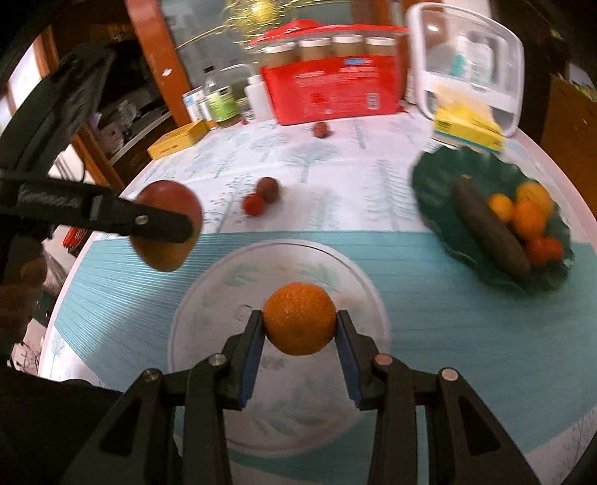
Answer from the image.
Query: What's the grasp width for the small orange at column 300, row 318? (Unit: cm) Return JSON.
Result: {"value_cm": 3.7}
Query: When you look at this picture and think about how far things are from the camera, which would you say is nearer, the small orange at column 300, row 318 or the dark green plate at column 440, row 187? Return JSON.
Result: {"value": "small orange"}
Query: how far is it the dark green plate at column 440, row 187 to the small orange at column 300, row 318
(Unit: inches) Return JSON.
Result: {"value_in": 9.4}
